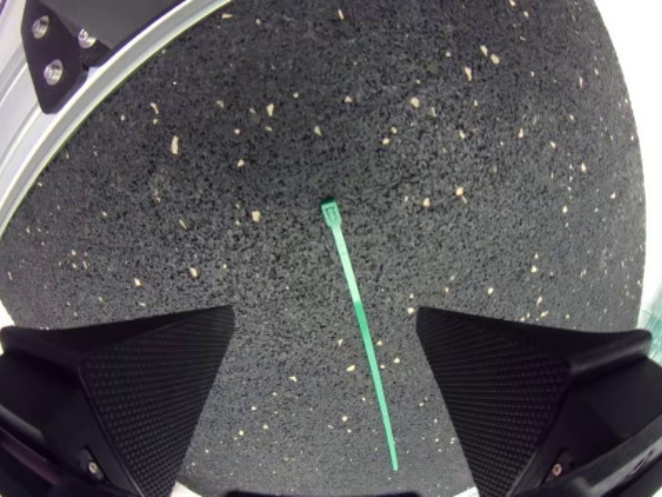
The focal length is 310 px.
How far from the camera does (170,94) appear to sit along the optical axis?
0.138 meters

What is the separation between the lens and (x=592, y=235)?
7.45 inches

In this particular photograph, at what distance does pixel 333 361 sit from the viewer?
206mm

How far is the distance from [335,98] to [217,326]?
121 millimetres

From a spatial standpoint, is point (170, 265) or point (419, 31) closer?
point (419, 31)

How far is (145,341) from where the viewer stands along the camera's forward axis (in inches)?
2.27

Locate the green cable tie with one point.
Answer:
[360, 332]

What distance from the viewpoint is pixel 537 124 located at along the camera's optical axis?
15.7 cm

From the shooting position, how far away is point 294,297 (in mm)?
186

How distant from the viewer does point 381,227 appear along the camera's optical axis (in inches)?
6.84

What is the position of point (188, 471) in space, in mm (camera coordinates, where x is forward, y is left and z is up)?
(261, 159, -255)

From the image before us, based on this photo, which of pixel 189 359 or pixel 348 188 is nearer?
pixel 189 359

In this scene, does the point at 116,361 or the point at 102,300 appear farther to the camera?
the point at 102,300

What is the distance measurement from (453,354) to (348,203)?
10.6 cm

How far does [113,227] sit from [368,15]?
0.193m

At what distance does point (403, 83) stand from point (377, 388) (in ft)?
0.675

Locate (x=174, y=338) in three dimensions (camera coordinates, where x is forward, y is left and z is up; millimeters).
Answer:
(69, 39, -23)

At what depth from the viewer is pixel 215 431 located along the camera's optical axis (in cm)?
23.1
